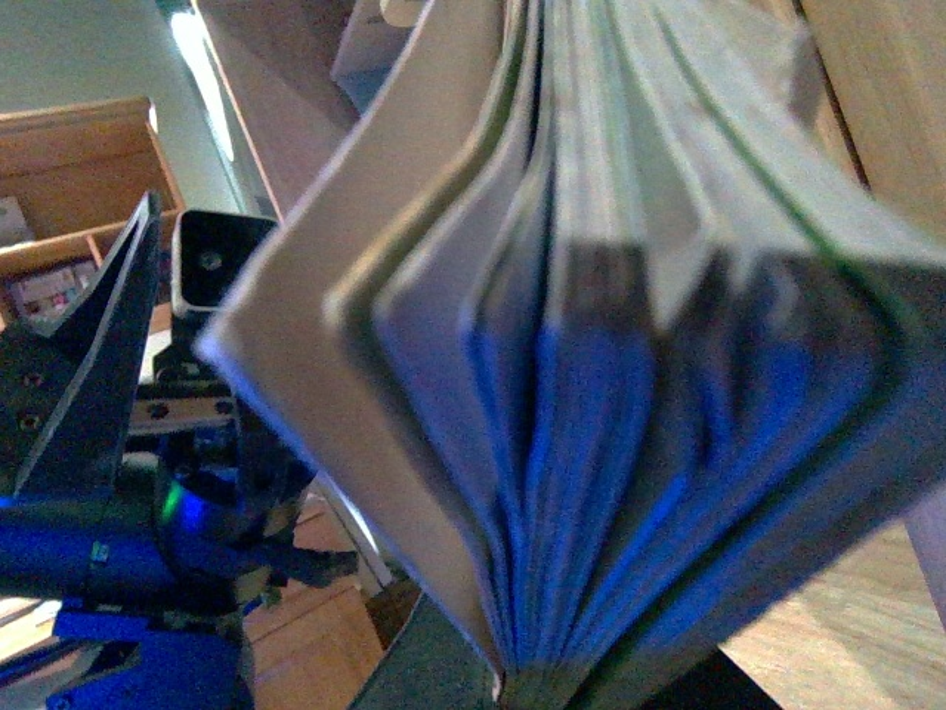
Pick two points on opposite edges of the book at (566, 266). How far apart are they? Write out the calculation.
Actual size ≈ 7.4 cm
Edge pixels: (395, 66), (824, 565)
Size in the image = √((824 - 395)² + (565 - 66)²) = 658 px
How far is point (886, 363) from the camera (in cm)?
5.9
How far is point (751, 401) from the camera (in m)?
0.06
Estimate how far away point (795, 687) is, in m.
0.27
